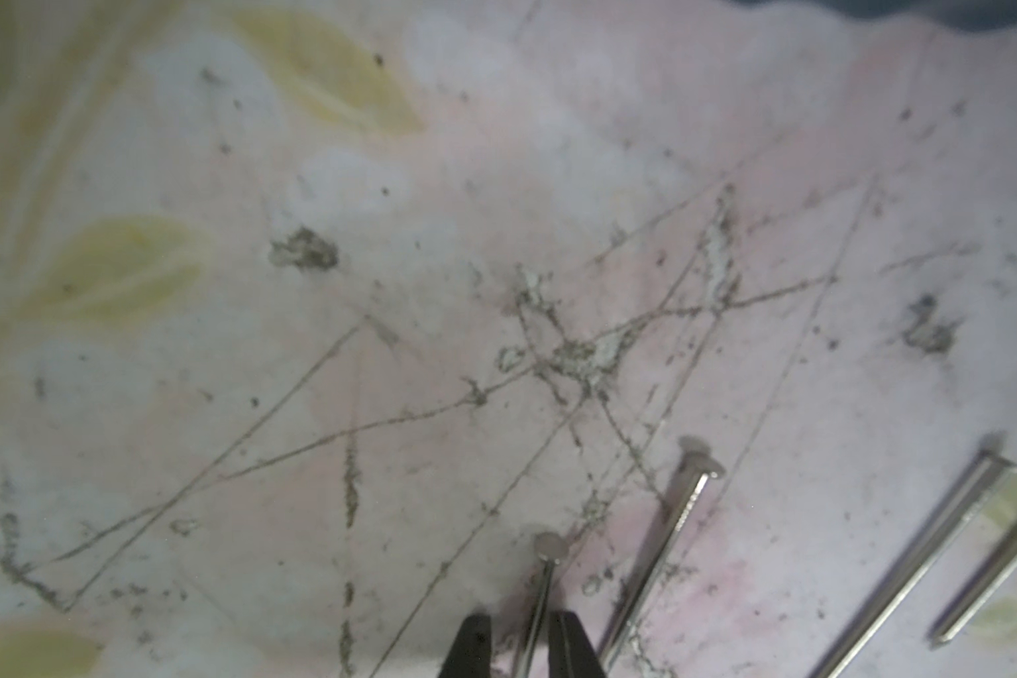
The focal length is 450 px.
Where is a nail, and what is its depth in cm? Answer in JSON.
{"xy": [990, 468], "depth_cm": 9.4}
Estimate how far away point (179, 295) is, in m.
0.07
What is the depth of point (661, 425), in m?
0.09
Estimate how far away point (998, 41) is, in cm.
6.9
